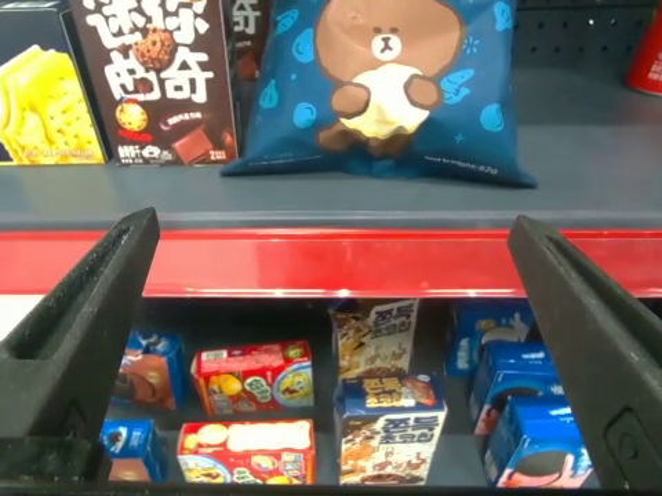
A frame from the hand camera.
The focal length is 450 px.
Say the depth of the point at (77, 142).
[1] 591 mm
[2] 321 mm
2
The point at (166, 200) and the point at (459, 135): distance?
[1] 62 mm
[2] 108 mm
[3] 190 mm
3
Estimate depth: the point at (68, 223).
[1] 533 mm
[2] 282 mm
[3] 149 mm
2
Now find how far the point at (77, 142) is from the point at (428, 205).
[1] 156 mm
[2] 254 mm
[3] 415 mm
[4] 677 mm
2
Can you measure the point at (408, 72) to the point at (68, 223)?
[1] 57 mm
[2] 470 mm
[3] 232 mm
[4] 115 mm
3
